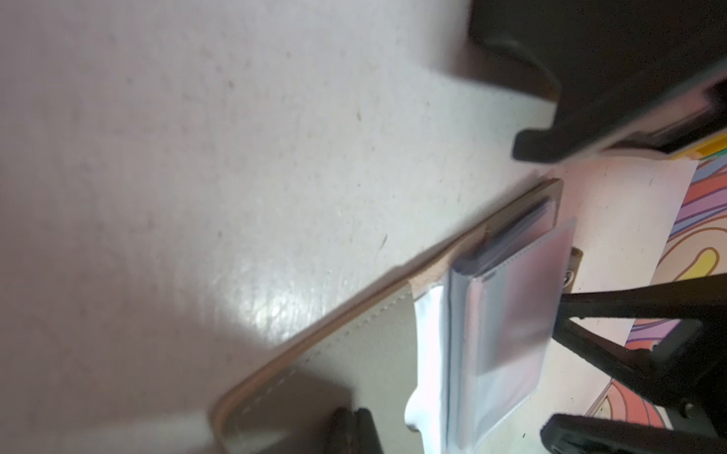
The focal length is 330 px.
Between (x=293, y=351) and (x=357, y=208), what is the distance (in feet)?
0.12

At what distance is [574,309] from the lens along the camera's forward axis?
6.46 inches

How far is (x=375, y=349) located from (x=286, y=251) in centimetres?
4.6

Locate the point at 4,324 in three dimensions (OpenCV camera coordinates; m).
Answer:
(-0.048, 0.012, 0.041)

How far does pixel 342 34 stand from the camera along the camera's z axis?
62 millimetres

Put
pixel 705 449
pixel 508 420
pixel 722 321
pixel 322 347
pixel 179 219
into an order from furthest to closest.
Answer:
pixel 508 420 > pixel 722 321 > pixel 705 449 > pixel 322 347 > pixel 179 219

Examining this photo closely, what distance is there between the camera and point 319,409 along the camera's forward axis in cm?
8.8

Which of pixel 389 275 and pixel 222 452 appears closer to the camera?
pixel 222 452

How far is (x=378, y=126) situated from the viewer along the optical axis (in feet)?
0.24

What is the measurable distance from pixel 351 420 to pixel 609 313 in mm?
140

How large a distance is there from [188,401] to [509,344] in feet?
0.42

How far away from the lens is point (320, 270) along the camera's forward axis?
0.08 m

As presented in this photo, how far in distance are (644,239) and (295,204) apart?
0.47 metres

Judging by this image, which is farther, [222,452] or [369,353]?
[369,353]

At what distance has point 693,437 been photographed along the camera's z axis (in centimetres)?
11.2

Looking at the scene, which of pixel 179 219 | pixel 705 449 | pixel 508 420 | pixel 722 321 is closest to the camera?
pixel 179 219

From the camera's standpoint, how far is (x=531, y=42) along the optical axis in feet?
0.24

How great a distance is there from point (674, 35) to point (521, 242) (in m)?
0.09

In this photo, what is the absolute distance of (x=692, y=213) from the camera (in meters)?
0.57

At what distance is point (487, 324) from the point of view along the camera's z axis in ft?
0.41

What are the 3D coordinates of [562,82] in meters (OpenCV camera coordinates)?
(0.039, -0.027, 0.069)

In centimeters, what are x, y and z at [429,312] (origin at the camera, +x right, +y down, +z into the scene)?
(2.2, 2.8, 11.3)

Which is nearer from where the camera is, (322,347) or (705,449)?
(322,347)
